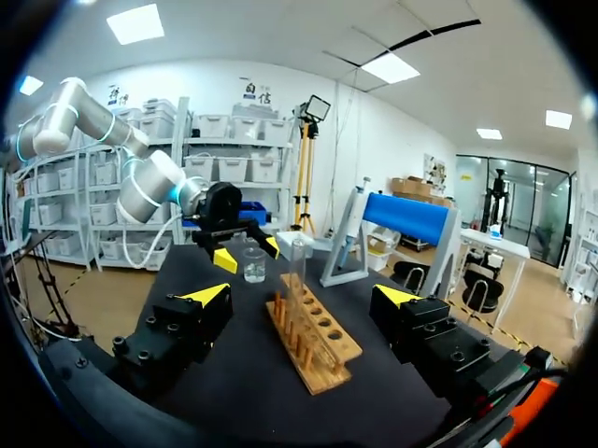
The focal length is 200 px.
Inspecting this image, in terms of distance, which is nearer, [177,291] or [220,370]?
[220,370]

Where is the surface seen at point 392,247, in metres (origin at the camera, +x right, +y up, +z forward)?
(1.457, -0.487, 2.945)

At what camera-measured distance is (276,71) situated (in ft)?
6.99

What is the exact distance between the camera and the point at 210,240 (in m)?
0.30

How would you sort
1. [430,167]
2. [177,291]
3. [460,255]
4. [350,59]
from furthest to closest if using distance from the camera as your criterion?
[430,167] > [460,255] > [350,59] > [177,291]

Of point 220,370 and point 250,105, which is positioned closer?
point 220,370

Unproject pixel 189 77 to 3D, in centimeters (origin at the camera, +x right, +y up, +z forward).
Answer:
(-143.9, 178.1, 169.8)

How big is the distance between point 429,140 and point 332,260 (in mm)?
4708

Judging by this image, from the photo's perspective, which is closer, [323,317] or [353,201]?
[323,317]

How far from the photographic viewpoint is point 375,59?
170.1 centimetres

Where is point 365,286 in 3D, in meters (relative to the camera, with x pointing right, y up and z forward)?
(0.182, -0.198, 0.529)

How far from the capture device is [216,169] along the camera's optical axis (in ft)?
5.65

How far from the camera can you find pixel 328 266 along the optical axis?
529 mm

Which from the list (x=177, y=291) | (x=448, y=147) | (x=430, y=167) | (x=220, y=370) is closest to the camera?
(x=220, y=370)

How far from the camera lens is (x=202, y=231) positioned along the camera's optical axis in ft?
1.03

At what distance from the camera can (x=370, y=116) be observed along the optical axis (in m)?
2.88

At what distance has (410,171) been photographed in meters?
3.56

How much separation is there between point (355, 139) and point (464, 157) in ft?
13.99

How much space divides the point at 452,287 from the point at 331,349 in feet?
7.84

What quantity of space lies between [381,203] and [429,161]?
14.743 feet

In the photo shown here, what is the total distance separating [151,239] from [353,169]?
2941 millimetres

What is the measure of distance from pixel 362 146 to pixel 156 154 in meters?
3.06

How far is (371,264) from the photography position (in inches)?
88.63
